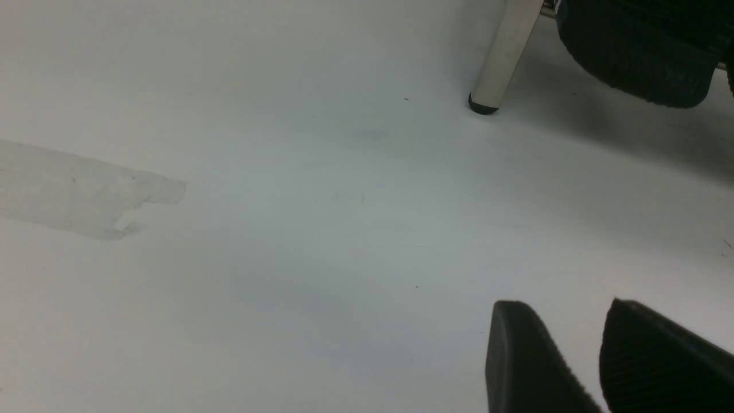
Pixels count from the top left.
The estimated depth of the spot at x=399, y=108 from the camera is 361 millimeters.
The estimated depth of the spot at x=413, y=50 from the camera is 421 millimeters.
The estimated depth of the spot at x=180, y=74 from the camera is 338 millimeters.
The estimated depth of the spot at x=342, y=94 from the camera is 359 millimeters.
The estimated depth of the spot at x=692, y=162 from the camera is 393 millimeters.
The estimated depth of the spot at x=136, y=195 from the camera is 265 millimeters.
